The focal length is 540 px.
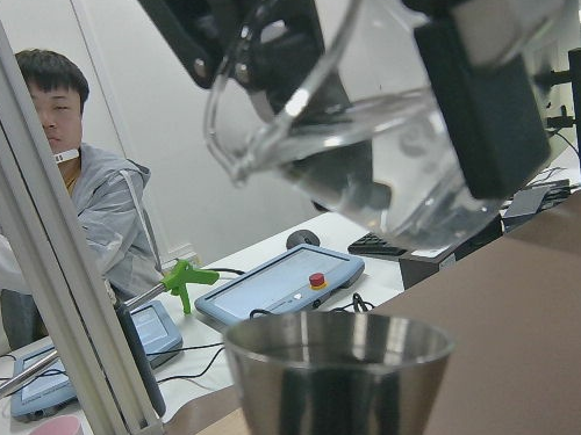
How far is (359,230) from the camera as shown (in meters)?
1.320

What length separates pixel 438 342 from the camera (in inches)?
7.81

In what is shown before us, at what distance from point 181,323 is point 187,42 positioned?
0.971 m

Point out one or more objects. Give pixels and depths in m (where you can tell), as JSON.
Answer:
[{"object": "clear glass", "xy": [351, 128]}, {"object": "seated person", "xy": [109, 212], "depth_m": 1.244}]

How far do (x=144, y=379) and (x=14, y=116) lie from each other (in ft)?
1.456

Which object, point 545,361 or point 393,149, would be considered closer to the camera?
point 393,149

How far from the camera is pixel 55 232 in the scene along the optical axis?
1.611ft

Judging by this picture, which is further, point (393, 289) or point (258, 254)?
point (258, 254)

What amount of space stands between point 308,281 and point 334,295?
0.064 m

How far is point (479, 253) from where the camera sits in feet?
2.687

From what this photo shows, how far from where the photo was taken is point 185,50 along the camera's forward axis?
0.161m

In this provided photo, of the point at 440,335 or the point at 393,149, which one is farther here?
the point at 440,335

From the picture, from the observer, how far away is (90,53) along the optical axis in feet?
7.625

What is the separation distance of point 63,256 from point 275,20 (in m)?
0.428

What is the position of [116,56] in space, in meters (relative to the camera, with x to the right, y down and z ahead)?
(-0.762, -0.708, 2.384)

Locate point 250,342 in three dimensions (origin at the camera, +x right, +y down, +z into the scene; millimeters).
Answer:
(-16, 49, 210)

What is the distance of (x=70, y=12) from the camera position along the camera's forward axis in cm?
226.5

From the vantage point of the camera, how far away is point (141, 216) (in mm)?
1291
